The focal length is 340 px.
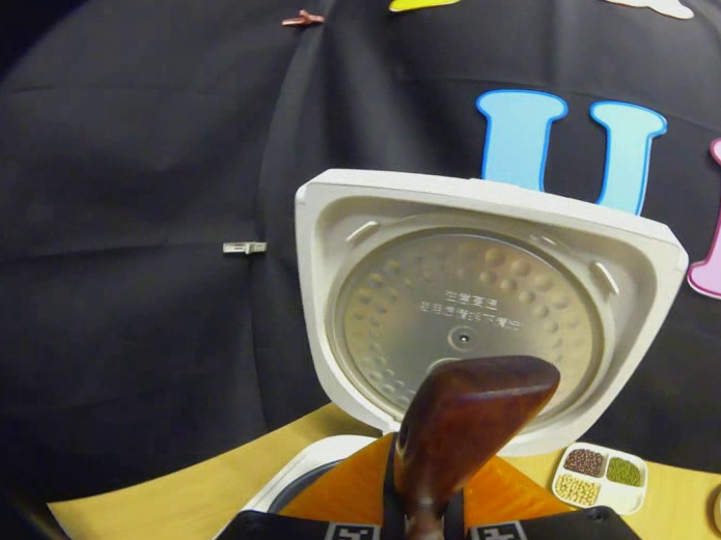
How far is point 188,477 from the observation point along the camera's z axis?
280mm

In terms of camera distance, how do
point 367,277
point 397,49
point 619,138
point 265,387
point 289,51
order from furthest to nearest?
point 265,387, point 289,51, point 397,49, point 619,138, point 367,277

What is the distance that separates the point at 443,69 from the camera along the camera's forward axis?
0.54 meters

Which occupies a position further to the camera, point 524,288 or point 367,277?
point 367,277

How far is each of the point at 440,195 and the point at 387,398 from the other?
186 millimetres

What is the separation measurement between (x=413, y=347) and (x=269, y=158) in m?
0.74

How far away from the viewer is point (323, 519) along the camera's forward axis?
0.07 meters

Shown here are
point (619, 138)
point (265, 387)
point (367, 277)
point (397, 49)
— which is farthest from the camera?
point (265, 387)

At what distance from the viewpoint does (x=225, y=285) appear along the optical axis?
917 mm

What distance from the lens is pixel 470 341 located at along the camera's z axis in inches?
7.69

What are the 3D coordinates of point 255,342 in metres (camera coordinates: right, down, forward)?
(-0.315, 0.234, 0.923)

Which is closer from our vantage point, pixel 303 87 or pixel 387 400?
pixel 387 400

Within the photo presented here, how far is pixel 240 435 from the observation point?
994mm

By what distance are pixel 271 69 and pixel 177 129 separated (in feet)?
1.01

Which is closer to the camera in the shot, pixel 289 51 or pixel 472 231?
pixel 472 231

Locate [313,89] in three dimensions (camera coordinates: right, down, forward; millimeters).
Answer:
(-138, -508, 709)

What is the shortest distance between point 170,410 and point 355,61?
47.46 inches

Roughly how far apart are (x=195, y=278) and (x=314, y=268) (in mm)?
801

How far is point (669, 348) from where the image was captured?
13.58 inches

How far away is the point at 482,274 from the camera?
0.17 m

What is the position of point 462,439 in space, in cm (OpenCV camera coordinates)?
(2.3, 4.7, 6.8)

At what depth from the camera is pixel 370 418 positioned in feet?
0.84

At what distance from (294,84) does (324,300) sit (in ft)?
2.54
